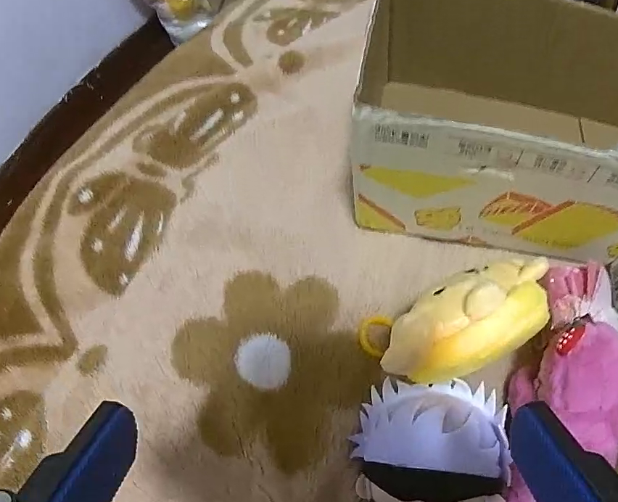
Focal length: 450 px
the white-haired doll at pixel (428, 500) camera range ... 16.5 centimeters
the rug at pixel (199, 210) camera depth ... 30.9 centimeters
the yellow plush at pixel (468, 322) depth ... 17.9 centimeters
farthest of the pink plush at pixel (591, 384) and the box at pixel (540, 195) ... The box
